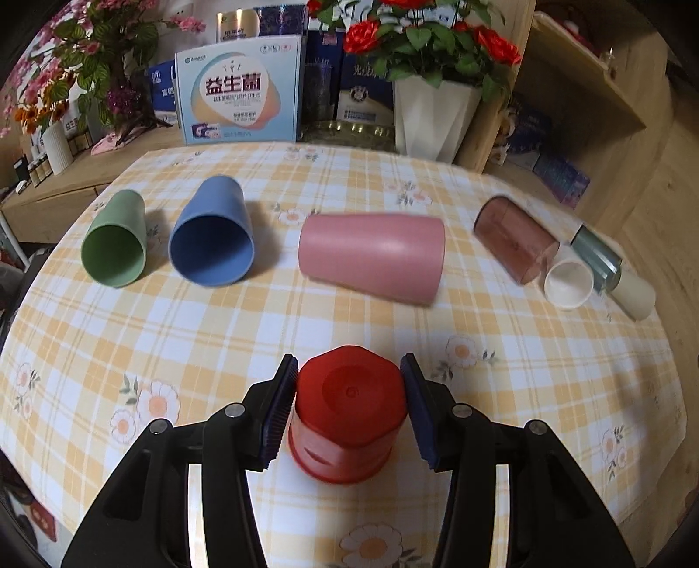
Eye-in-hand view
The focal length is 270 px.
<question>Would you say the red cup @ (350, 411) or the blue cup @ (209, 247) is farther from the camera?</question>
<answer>the blue cup</answer>
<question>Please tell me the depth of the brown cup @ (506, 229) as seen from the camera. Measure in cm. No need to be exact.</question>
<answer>25 centimeters</answer>
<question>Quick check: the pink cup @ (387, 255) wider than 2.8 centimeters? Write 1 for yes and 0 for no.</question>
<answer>1</answer>
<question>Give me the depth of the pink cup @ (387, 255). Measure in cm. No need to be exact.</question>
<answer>18 centimeters</answer>
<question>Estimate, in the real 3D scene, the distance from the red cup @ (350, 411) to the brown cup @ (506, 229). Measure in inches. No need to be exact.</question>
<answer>10 inches</answer>
